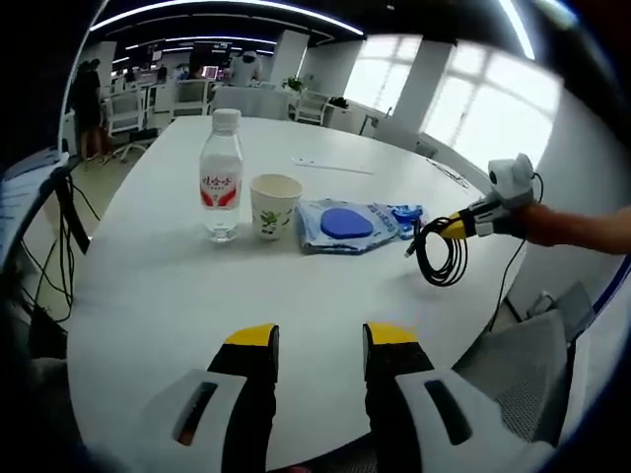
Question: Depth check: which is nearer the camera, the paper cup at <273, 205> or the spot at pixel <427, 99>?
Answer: the paper cup at <273, 205>

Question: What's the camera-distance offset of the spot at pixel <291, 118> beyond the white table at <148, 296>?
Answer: approximately 271.5 cm

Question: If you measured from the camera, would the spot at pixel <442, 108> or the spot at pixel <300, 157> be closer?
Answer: the spot at pixel <300, 157>

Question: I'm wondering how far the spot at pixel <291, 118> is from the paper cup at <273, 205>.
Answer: approximately 321.0 cm

